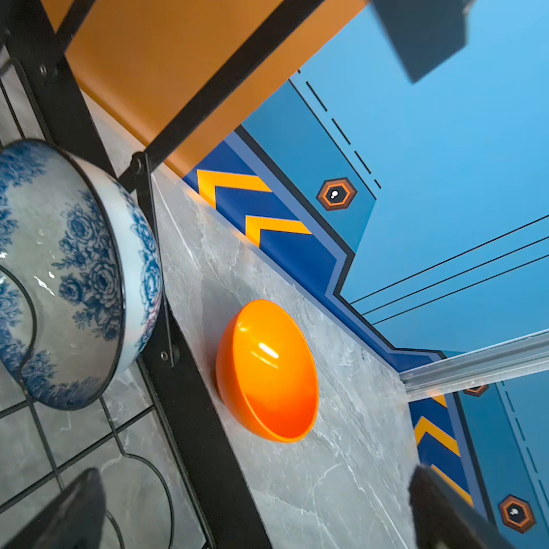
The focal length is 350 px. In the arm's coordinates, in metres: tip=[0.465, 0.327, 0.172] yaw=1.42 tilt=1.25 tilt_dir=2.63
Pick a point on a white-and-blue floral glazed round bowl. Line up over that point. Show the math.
White-and-blue floral glazed round bowl: pixel (77, 250)
Where the gripper would land: (26, 521)
Gap right in the picture ~ -0.030 m, after correcting for the viewing angle (in raw pixels, the point is right of the landing spot)
Gap up in the picture ~ 0.127 m
Picture right, in the arm's axes = (cos(yaw), sin(yaw)) = (cos(1.42), sin(1.42)) = (0.150, 0.989)
Picture up, in the arm's axes = (-sin(yaw), cos(yaw)) = (-0.989, 0.150)
Move = gap right * picture right + gap up * picture up = -0.030 * (0.150, 0.989) + 0.127 * (-0.989, 0.150) = (-0.130, -0.011) m
Target = tip + move = (0.465, 0.327) + (-0.130, -0.011) = (0.335, 0.316) m
Distance to move = sqrt((-0.130)**2 + (-0.011)**2) = 0.130 m
Lined up to begin with (within 0.02 m)? 0.130 >= 0.02, so no
